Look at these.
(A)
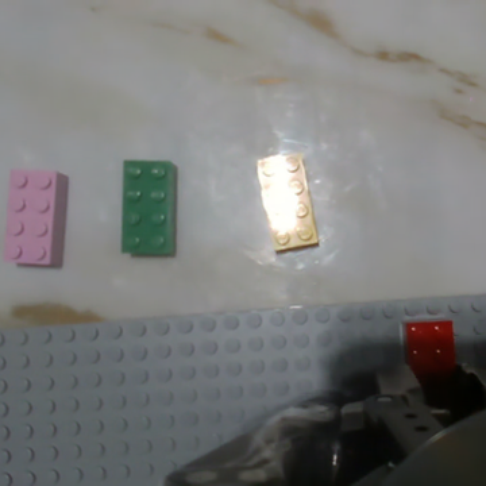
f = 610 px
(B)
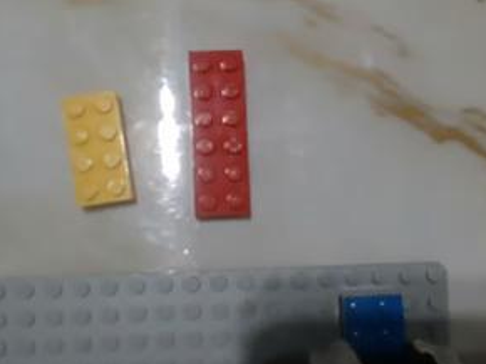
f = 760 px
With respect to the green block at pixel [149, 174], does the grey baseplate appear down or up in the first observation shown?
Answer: Down.
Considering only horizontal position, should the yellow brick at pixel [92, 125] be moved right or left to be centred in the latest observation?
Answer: Right.
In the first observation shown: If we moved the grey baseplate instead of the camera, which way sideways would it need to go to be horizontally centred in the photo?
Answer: Right.
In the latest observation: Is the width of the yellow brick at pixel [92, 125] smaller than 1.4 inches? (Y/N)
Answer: Y.
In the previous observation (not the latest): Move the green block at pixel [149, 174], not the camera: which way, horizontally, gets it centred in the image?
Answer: Right.
